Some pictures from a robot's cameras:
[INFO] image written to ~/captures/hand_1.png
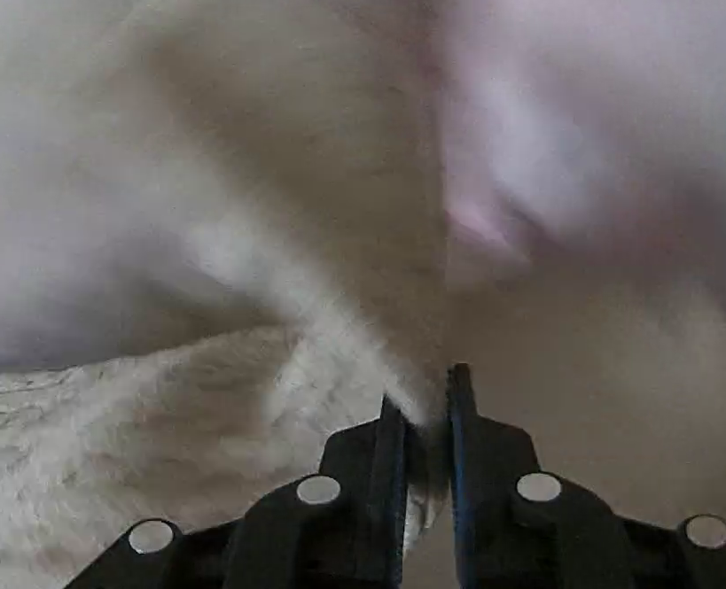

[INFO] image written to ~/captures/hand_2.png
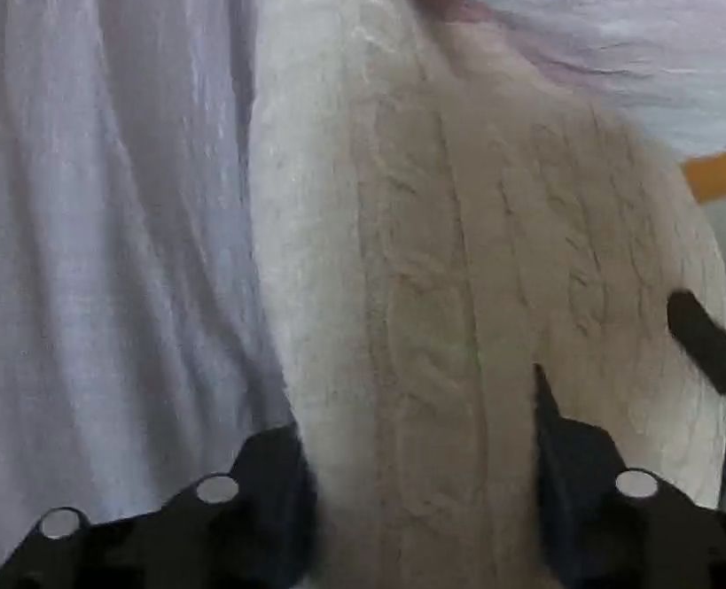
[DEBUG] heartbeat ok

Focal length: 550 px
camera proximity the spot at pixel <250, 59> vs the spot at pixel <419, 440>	the spot at pixel <419, 440>
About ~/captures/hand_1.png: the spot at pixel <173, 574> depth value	0.068 m
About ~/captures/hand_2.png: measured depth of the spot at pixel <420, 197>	0.107 m
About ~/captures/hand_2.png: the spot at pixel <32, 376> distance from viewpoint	0.109 m
